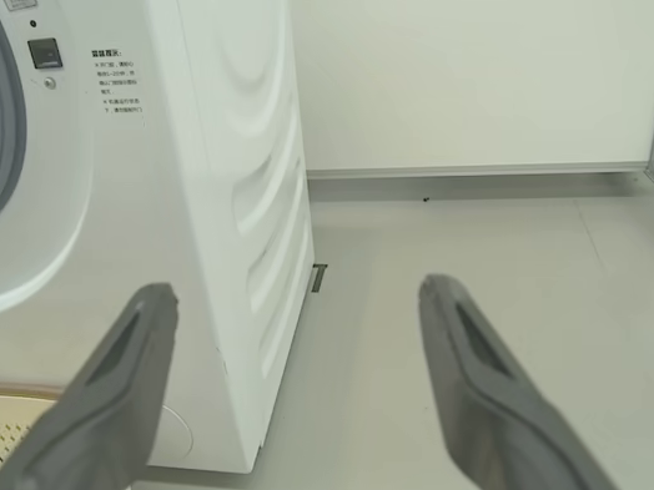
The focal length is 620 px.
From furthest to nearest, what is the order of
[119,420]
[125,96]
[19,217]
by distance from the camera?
[19,217]
[125,96]
[119,420]

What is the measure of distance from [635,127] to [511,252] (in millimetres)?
326

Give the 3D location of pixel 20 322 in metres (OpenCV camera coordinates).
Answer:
(-0.291, 0.074, 0.580)

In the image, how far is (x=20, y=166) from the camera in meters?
0.505

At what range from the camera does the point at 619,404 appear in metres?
0.742

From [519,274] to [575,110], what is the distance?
32.6 centimetres

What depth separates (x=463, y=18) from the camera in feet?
3.315

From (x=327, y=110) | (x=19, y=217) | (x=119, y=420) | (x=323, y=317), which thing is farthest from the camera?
(x=327, y=110)

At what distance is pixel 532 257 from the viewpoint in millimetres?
1017

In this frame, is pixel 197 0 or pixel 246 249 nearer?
pixel 197 0

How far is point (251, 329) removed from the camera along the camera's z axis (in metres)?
0.645

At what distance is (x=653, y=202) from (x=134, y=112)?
99.5cm

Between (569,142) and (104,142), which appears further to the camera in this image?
(569,142)

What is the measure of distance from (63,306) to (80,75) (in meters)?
0.228

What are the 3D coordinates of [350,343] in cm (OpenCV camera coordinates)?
(3.1, 13.6, 86.6)

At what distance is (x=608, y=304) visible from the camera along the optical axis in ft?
2.943

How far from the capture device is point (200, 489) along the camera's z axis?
67.8cm

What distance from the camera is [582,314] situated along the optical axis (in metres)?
0.887

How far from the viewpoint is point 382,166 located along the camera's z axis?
1.158 meters

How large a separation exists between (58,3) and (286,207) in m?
0.401

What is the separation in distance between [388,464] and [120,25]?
52.3 cm

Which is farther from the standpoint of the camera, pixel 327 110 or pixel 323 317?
pixel 327 110

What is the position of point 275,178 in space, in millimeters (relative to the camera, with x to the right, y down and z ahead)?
(-61, -77, 723)
